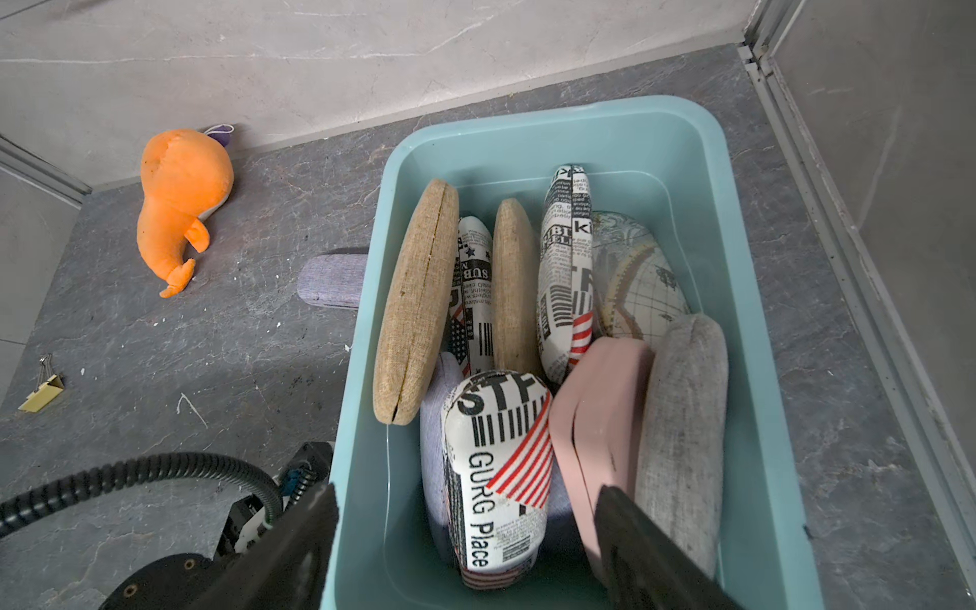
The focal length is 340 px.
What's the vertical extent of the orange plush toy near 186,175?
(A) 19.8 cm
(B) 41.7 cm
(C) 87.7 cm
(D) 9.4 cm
(D)
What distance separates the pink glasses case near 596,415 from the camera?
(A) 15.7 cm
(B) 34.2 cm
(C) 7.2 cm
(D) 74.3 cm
(A)
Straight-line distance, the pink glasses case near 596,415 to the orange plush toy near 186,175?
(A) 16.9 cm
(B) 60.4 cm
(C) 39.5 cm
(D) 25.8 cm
(B)
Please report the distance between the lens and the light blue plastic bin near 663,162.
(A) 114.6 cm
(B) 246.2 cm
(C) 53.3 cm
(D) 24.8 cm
(D)
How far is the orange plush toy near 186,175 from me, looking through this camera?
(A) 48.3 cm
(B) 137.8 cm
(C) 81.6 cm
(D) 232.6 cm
(A)
